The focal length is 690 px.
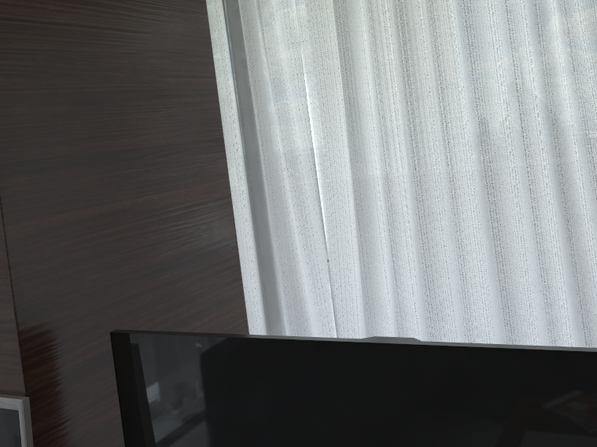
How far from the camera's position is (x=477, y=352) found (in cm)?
111

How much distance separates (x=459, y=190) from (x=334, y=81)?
629 millimetres

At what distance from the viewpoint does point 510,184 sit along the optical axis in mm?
2399

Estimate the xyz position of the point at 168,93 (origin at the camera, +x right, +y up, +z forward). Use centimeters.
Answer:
(-35, 34, 182)

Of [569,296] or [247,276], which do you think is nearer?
[569,296]

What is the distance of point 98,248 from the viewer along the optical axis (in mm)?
1584

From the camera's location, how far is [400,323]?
8.67ft

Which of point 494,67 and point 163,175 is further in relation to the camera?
point 494,67

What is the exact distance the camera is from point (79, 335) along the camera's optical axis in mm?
1531

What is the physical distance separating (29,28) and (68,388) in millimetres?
763

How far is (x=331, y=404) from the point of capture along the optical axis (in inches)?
49.3

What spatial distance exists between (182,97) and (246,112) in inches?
37.7

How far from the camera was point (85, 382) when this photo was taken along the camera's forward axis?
1543 millimetres

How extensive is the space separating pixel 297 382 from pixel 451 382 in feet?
0.92

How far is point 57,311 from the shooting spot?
58.2 inches

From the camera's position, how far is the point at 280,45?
2.71 m

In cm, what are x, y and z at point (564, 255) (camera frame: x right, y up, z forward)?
(88, -10, 234)

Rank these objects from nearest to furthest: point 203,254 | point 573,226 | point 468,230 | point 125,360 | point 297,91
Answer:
point 125,360, point 203,254, point 573,226, point 468,230, point 297,91

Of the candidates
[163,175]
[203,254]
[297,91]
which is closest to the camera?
[163,175]

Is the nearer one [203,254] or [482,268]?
[203,254]

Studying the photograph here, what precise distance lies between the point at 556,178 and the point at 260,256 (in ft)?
3.94

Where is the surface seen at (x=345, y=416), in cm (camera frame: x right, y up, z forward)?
(8, -33, 124)

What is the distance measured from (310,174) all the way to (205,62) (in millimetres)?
857
